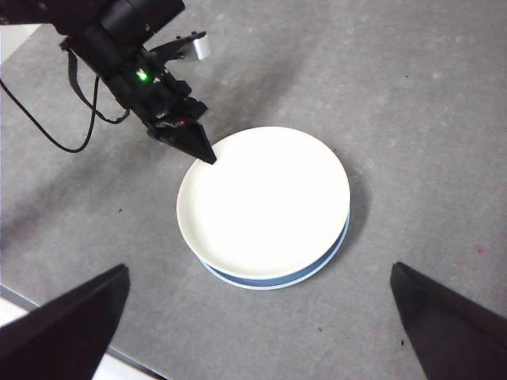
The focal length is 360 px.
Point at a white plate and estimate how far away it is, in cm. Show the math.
Position in the image: (263, 211)
Opposite edges: (177, 203), (348, 203)
Span in the image = 348 - 177 = 171 px
Real span ≈ 20.2 cm
Depth = focal length · real span / span in the image = 360 · 20.2 / 171 = 42.5 cm
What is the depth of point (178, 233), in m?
0.466
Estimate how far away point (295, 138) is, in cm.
45.2
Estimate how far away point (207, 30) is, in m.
0.685
